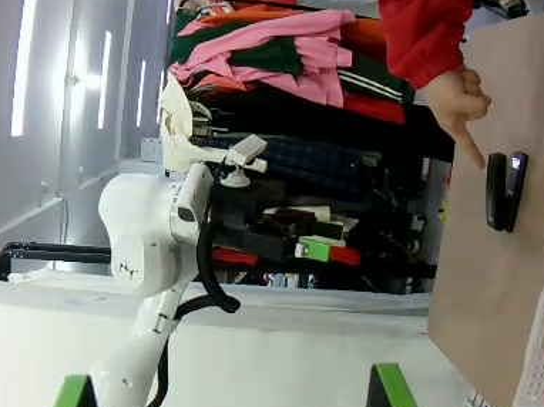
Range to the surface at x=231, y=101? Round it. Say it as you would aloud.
One hundred eighty-three centimetres

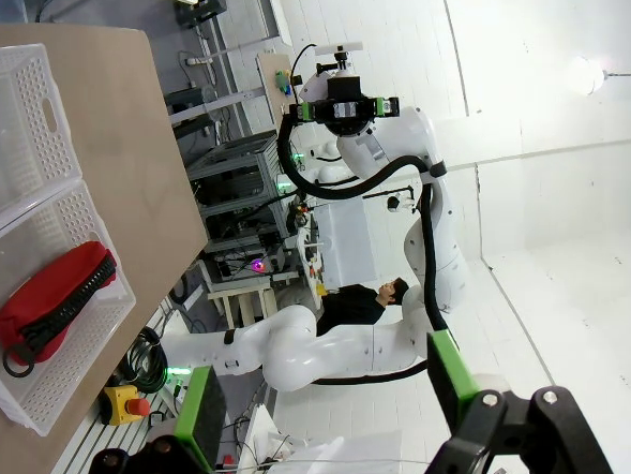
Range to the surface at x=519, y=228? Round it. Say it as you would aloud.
Four hundred four centimetres

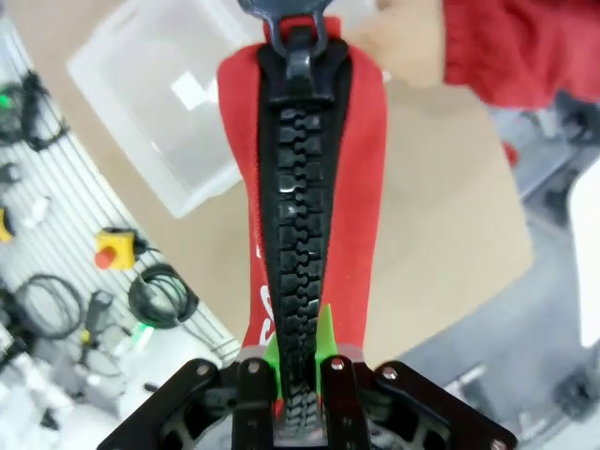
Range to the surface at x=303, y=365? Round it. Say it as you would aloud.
Eleven centimetres

